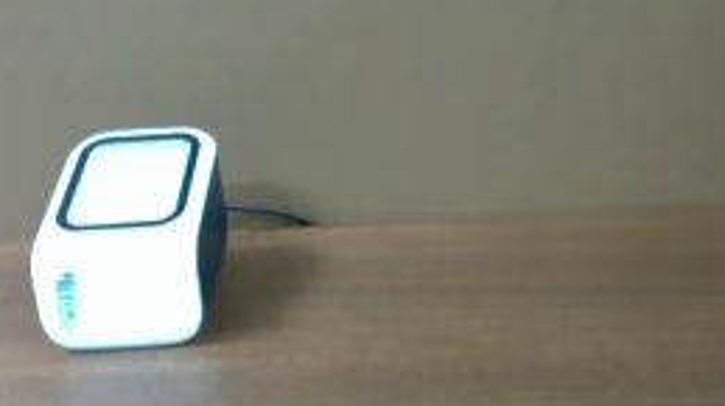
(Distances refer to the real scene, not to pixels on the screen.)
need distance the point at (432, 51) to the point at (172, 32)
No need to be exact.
Approx. 17 centimeters

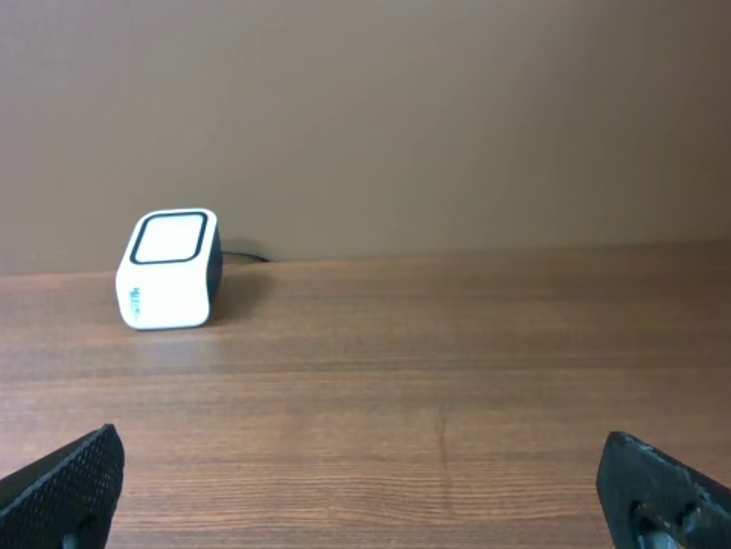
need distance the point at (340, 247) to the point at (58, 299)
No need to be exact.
Approx. 34 centimeters

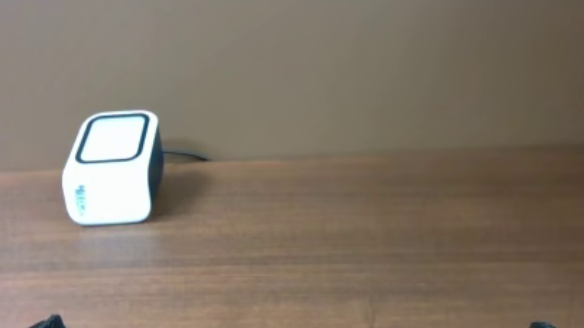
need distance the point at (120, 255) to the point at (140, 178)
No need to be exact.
Approx. 8 centimeters

